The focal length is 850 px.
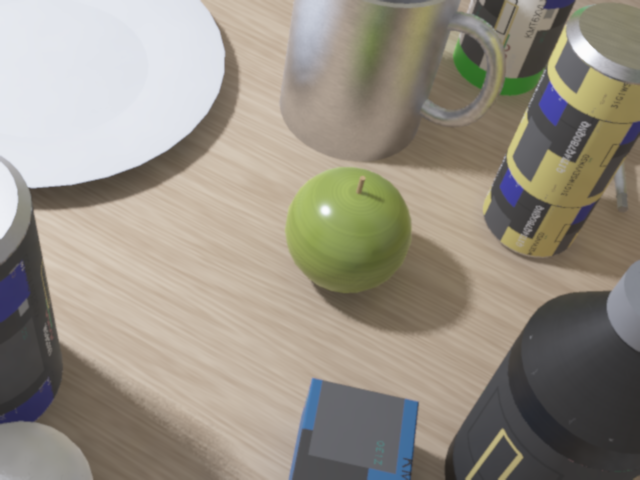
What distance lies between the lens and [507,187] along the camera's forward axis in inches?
17.34

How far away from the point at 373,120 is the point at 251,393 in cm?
16.4

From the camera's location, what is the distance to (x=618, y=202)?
19.18 inches

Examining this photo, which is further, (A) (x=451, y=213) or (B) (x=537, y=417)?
(A) (x=451, y=213)

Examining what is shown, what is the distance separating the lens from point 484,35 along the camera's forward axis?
42.9 cm

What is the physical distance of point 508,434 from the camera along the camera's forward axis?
0.314 m

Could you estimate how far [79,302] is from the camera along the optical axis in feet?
1.338

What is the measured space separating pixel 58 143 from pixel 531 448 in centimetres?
29.1

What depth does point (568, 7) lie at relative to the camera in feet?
1.629

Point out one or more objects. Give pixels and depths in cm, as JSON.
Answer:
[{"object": "can", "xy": [570, 134], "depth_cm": 39.1}]

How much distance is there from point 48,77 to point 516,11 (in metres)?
0.271

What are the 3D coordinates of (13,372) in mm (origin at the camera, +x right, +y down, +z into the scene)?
(-117, 50, 326)

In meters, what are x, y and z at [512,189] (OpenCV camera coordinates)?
(0.098, -0.026, 0.437)

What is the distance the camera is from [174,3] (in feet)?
1.738

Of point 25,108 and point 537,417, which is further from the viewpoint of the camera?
point 25,108

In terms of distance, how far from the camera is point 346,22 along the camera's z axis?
0.416 m

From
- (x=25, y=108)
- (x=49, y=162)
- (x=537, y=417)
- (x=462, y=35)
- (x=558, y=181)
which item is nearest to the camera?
(x=537, y=417)

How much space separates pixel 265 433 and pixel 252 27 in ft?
0.911
